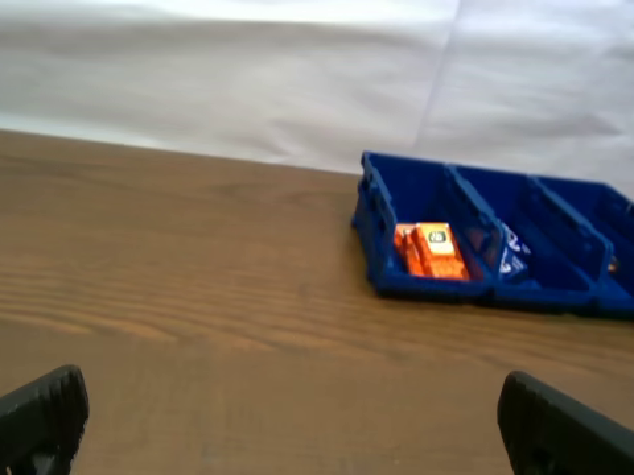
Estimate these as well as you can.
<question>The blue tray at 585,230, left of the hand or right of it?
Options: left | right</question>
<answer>right</answer>
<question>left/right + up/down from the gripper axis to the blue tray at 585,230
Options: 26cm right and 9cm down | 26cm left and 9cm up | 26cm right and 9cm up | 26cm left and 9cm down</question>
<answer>26cm right and 9cm down</answer>
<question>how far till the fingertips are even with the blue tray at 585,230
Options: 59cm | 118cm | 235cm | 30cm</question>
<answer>30cm</answer>
